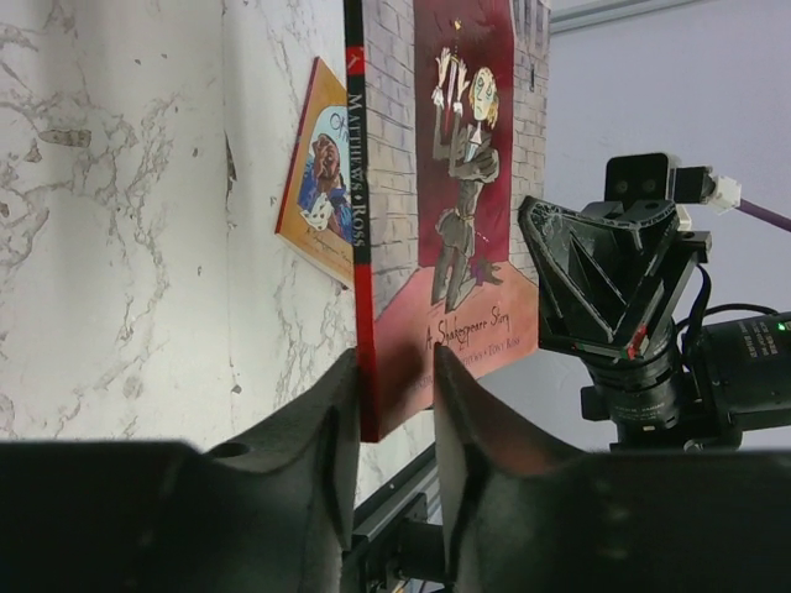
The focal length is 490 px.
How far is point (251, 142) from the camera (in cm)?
37.3
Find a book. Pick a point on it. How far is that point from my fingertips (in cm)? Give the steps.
Where the fingertips would meet: at (397, 359), depth ≈ 14.9 cm
Book: at (314, 221), depth ≈ 43.9 cm
Ahead = object depth - fingertip depth = 43.9 - 14.9 = 29.0 cm
Right of the fingertips ≈ -7.8 cm
Down from the fingertips ≈ -8.9 cm
Straight-line distance = √(ahead² + right² + down²) = √(29.0² + (-7.8)² + (-8.9)²) = 31.3 cm
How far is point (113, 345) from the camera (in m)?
0.26
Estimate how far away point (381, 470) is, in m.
0.58
